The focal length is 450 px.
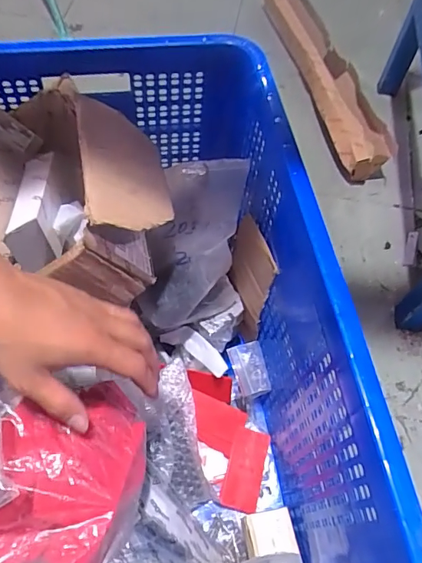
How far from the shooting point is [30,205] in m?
0.470

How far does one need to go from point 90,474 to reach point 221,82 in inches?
18.59

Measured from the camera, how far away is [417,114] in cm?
98.8

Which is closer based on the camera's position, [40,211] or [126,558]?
[126,558]

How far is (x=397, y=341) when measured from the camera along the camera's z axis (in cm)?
71.3

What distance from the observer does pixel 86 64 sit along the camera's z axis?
538 mm

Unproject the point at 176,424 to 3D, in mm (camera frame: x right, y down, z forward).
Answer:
(-41, 169, 519)

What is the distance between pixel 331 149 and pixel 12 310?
741mm

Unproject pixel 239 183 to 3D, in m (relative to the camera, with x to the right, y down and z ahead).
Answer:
(0.034, -0.119, 0.567)

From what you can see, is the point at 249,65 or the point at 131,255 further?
the point at 249,65

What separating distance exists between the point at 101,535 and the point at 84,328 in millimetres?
170

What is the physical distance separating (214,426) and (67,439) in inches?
10.16

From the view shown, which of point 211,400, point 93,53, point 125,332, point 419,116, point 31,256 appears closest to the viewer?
point 125,332

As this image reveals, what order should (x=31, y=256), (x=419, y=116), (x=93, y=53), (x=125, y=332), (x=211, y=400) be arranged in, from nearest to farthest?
(x=125, y=332)
(x=31, y=256)
(x=93, y=53)
(x=211, y=400)
(x=419, y=116)

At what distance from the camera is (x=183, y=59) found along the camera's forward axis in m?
0.544

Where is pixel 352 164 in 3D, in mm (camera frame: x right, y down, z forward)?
(259, -212, 851)

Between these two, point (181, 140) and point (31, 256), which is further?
point (181, 140)

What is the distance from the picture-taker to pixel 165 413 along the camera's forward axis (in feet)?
1.649

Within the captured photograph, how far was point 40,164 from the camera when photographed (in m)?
0.539

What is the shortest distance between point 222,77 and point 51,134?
0.738ft

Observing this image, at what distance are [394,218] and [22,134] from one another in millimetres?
638

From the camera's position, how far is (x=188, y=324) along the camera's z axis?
603mm

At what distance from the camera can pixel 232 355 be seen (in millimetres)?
604
